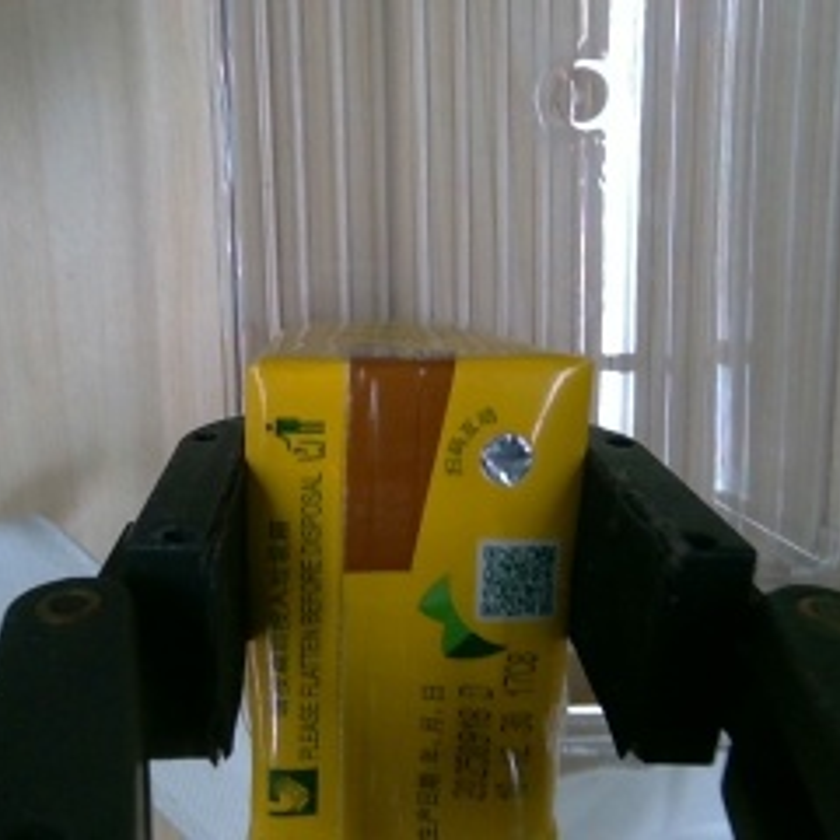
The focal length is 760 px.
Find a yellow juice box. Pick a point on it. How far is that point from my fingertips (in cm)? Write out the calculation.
Where the fingertips would meet: at (388, 464), depth ≈ 11.2 cm
Yellow juice box: at (414, 425), depth ≈ 8.2 cm
Forward = object depth - fingertip depth = 8.2 - 11.2 = -3.0 cm
Right of the fingertips ≈ 0.1 cm
Down from the fingertips ≈ -0.6 cm
Straight-line distance = √(forward² + right² + down²) = √((-3.0)² + 0.1² + (-0.6)²) = 3.1 cm
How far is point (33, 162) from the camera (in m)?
0.195
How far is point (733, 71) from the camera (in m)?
0.189
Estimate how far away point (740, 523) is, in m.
0.204
